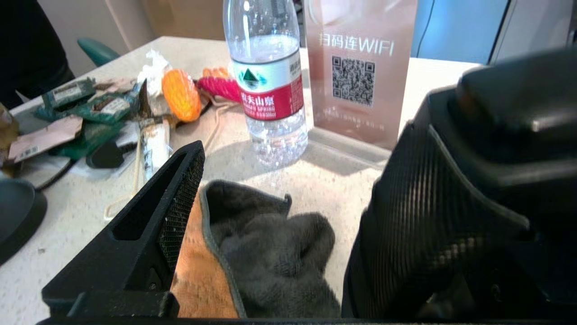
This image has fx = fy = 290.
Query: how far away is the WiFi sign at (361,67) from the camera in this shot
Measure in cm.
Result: roughly 26.6 centimetres
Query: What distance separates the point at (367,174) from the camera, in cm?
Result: roughly 29.4 centimetres
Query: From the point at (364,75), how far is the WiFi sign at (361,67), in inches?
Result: roughly 0.3 inches
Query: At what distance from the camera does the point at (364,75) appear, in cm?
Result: roughly 27.0 centimetres
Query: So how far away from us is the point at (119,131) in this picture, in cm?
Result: roughly 39.8 centimetres
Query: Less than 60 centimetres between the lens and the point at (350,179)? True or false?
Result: true
